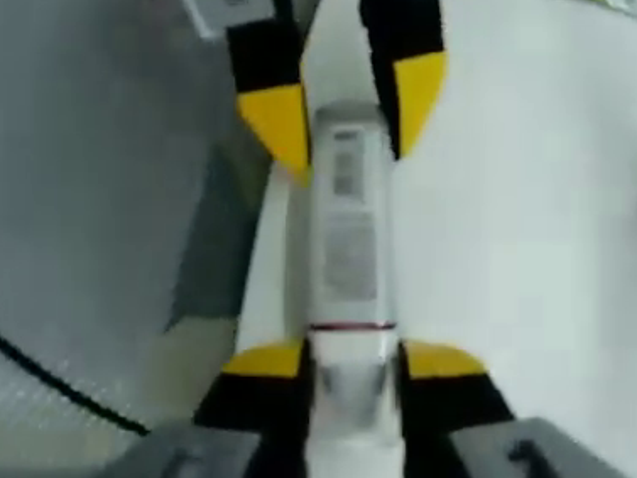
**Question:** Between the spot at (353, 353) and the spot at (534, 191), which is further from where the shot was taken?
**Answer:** the spot at (534, 191)

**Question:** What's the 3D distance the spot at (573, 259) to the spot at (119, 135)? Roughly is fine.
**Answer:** around 0.24 metres

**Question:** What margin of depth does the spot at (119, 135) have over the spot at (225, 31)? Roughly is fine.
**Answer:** around 0.08 metres

